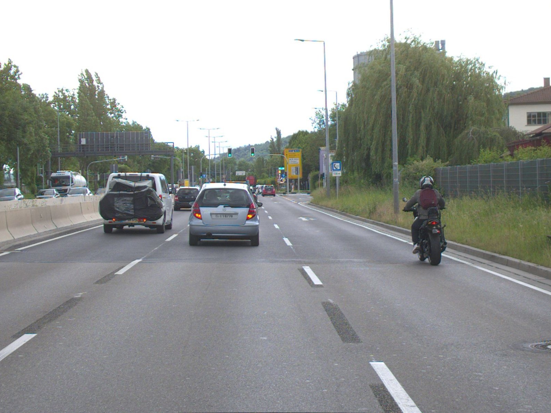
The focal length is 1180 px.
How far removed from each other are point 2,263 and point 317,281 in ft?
23.2

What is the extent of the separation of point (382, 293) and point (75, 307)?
4584 millimetres

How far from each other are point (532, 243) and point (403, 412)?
16.9 meters

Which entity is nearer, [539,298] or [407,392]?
[407,392]

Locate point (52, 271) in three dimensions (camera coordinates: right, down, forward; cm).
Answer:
(-386, 112, 2041)

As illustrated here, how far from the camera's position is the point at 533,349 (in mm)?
11167

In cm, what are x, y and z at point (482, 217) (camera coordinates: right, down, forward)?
(627, 34, 3576)

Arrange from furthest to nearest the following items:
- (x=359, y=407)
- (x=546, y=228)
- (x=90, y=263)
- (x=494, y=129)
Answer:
(x=494, y=129) > (x=546, y=228) > (x=90, y=263) > (x=359, y=407)

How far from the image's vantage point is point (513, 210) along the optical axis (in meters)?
35.7

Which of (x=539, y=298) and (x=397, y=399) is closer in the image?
(x=397, y=399)

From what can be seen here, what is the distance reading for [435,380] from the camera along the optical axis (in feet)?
30.7

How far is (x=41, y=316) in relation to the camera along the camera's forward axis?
536 inches

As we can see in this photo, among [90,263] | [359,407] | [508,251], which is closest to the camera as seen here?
[359,407]

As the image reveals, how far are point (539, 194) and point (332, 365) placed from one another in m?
26.6

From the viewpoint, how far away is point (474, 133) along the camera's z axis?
252 feet

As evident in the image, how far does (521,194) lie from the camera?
36.0 metres

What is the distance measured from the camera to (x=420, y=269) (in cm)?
2152

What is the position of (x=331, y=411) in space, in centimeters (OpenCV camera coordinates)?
(38, 139, 807)

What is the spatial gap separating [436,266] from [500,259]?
213 cm

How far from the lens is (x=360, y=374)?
958 cm

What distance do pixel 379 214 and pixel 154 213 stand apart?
1786cm

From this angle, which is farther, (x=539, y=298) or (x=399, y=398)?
(x=539, y=298)

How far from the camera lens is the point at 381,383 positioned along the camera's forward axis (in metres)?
9.26
